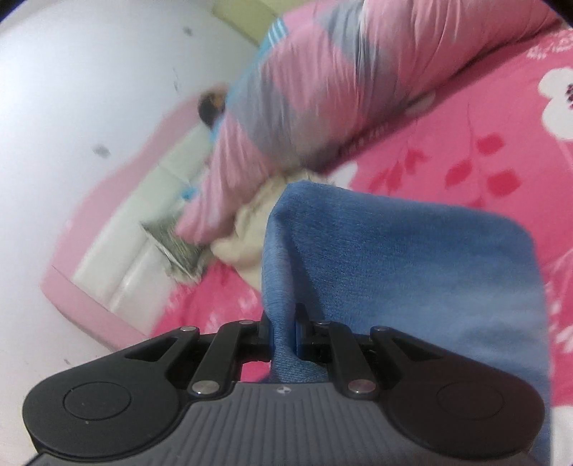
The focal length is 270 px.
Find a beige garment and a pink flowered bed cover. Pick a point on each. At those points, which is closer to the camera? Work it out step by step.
Beige garment: at (239, 250), depth ≈ 59.9 cm
Pink flowered bed cover: at (488, 141), depth ≈ 28.1 cm
Compare the depths: 28.1 < 59.9
Answer: pink flowered bed cover
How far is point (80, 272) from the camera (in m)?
0.820
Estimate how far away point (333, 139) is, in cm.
58.2
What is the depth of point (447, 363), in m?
0.060
